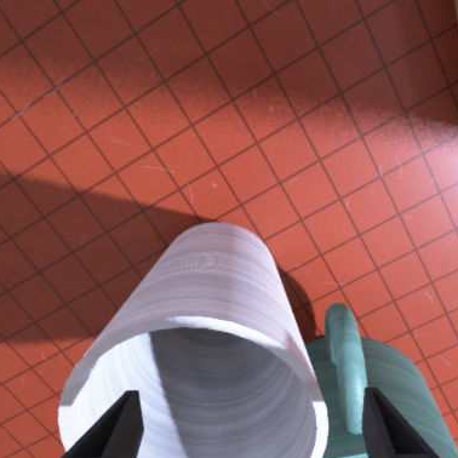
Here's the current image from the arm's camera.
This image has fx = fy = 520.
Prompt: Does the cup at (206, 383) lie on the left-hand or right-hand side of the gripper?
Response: Left for the cup at (206, 383).

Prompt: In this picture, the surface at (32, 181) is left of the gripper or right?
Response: My answer: left.

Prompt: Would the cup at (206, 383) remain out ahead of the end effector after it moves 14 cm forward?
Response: No

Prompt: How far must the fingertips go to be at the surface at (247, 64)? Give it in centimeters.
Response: I'd put it at 13.1 cm.

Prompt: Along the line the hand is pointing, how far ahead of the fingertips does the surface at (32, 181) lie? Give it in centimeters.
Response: Looks like 10.8 cm.

